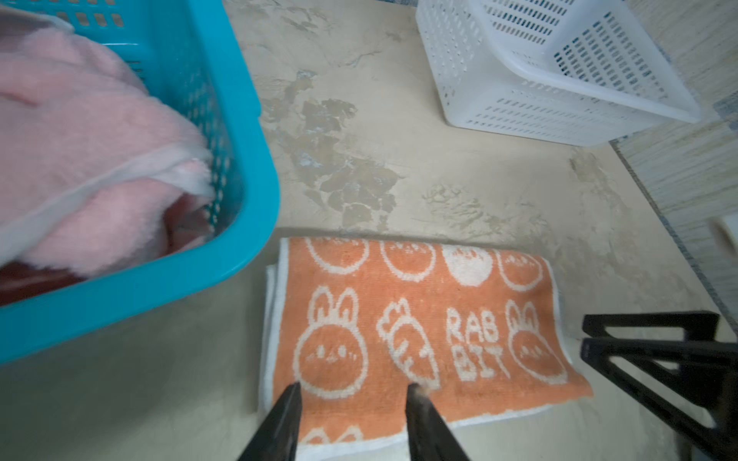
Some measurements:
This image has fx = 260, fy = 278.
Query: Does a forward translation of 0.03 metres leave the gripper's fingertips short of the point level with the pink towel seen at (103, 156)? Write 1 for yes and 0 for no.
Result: 0
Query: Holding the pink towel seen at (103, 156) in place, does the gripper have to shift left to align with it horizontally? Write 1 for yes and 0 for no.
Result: 1
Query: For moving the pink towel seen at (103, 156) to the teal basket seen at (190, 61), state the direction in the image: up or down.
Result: up
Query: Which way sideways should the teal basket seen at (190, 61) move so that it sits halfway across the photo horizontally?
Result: right
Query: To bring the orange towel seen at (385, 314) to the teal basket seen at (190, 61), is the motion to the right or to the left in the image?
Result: left
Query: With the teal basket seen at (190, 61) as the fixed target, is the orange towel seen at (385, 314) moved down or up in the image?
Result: up
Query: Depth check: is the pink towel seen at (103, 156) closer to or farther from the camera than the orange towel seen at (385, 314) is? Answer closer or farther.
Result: closer
